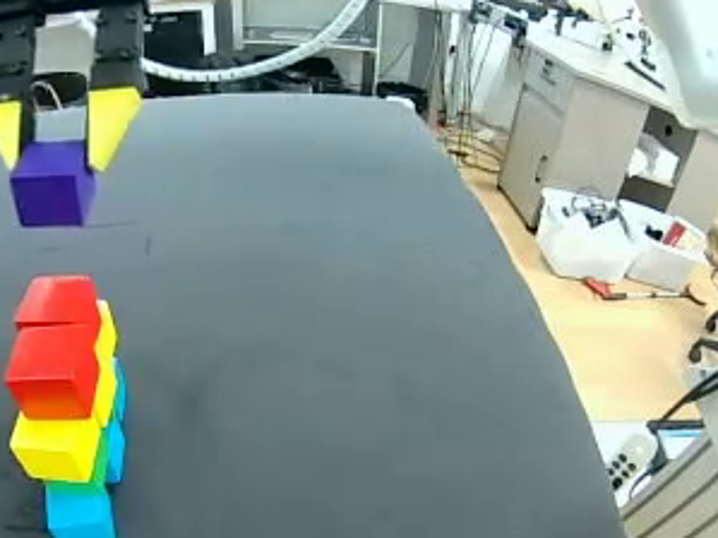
Q1. Could you work out the distance between the spot at x=527, y=351 and the purple cube at x=54, y=181, in cm? Round it. Answer in JSON.
A1. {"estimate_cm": 35}

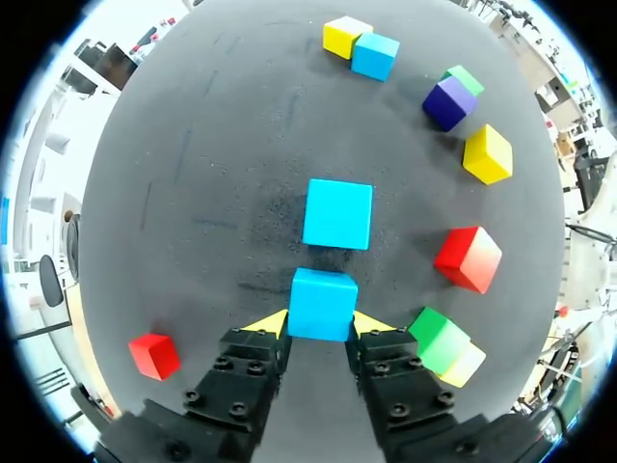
Q2. Could you work out the distance between the spot at x=428, y=358 and the spot at x=192, y=345, in cm? Round it. Answer in JSON.
A2. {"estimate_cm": 17}

